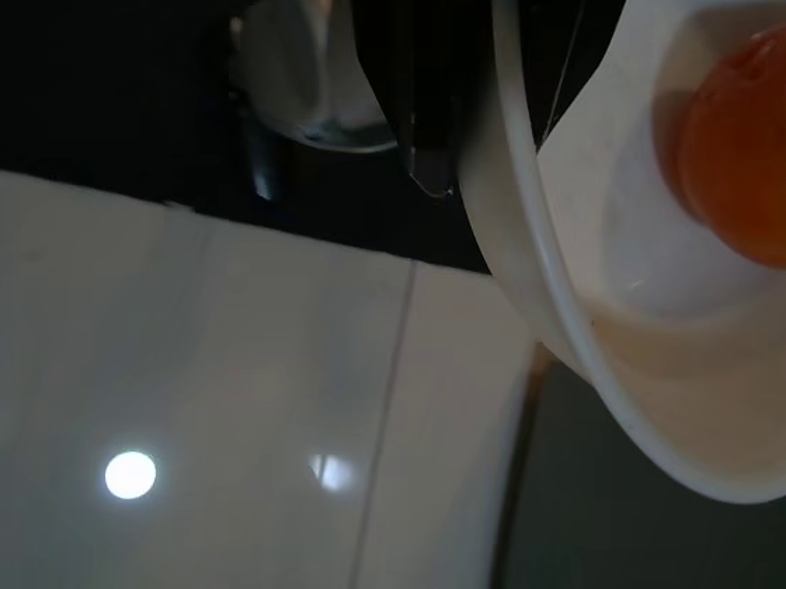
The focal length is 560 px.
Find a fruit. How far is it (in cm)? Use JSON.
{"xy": [774, 147], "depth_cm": 11.7}
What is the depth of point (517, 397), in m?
0.749
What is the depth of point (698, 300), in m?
0.142
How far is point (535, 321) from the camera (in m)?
0.084
